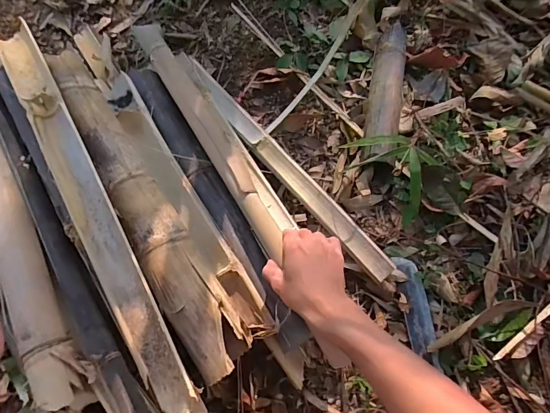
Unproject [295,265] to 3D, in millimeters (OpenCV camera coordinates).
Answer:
(24, 70, 453)

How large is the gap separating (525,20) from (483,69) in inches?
6.70

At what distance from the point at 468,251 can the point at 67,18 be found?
3.007 feet

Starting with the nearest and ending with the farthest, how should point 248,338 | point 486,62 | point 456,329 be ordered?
point 248,338
point 456,329
point 486,62

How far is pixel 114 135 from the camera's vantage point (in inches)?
21.11

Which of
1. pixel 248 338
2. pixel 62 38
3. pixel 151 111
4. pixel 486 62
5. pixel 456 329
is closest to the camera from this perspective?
pixel 248 338

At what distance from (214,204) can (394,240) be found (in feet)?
0.982

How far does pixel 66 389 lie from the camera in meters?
0.405

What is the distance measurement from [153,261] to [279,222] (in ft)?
0.661

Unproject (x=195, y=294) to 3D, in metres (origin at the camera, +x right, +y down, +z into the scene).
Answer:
(-0.097, 0.107, 0.462)

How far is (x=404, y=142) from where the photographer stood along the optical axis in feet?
2.069

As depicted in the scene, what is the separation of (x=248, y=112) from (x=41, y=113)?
337mm

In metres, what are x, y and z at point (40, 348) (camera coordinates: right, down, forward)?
(-0.255, 0.155, 0.414)

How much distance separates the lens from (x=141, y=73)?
66.6 centimetres

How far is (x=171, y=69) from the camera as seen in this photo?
2.161ft

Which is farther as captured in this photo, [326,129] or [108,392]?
[326,129]

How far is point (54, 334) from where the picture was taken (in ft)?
1.411

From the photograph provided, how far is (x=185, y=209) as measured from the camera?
0.576 m

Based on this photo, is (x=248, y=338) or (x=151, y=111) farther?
(x=151, y=111)

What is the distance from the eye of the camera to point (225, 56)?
2.459ft

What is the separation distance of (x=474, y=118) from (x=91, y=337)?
720mm

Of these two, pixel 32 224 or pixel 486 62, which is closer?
pixel 32 224

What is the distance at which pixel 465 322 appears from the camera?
55.0 centimetres
